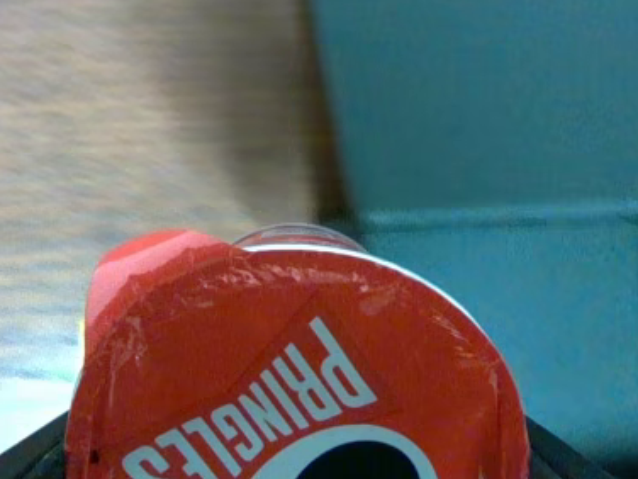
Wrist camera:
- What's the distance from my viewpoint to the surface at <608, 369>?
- roughly 32.5 centimetres
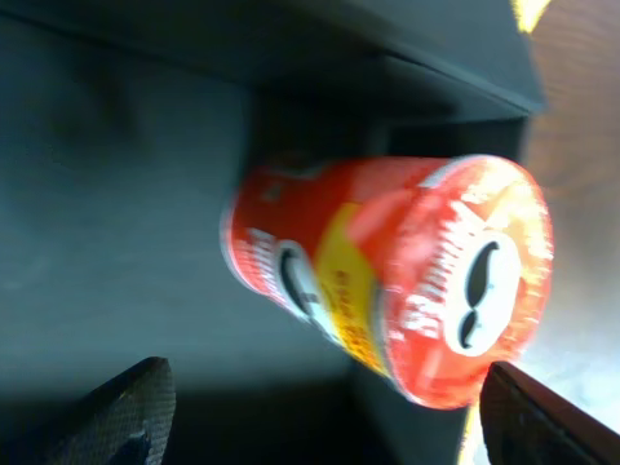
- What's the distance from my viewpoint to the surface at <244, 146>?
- roughly 17.7 centimetres
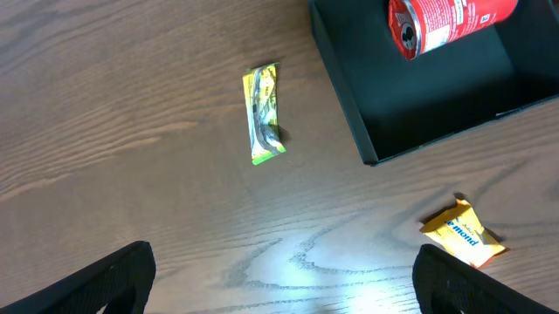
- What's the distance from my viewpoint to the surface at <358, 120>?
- roughly 29.5 centimetres
